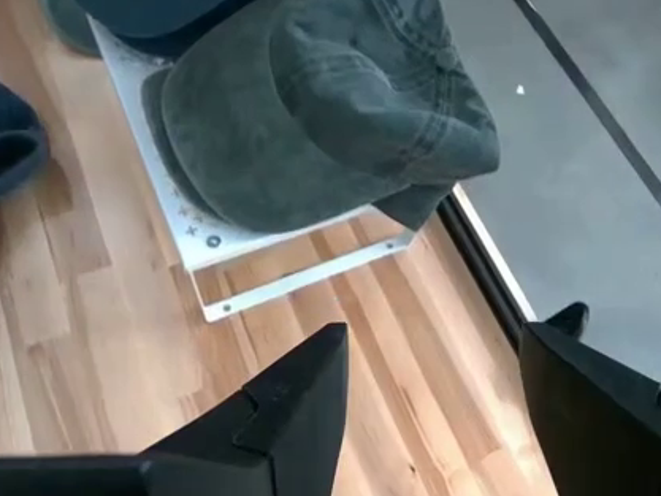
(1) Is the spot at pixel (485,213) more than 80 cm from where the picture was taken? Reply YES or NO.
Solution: YES
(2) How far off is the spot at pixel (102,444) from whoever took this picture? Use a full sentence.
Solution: In this image, the depth of the spot at pixel (102,444) is roughly 42.7 cm.
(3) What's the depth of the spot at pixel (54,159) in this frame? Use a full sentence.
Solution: From where the picture was taken, the spot at pixel (54,159) is about 53.5 cm away.
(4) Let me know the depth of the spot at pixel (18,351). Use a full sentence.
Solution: The range from the camera to the spot at pixel (18,351) is 45.2 cm.
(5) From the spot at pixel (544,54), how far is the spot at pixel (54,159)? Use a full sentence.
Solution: The vector from the spot at pixel (544,54) to the spot at pixel (54,159) has a length of 193.0 cm.
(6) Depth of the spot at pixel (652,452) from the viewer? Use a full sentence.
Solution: The distance between the lens and the spot at pixel (652,452) is 5.7 cm.
